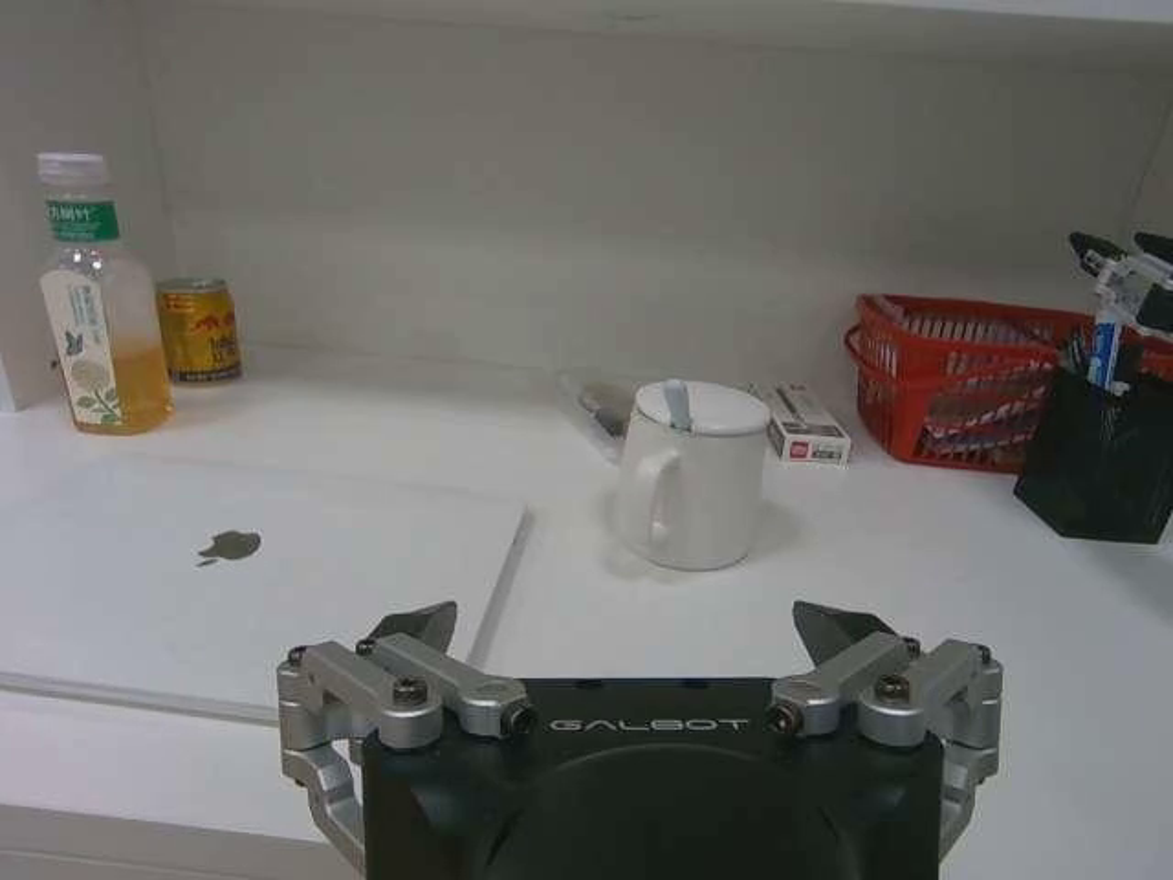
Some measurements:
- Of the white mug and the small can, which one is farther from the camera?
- The small can.
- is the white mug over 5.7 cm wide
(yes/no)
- Yes.
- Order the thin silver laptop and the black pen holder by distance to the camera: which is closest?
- The thin silver laptop.
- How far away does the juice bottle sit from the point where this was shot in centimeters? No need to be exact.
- 52 cm.
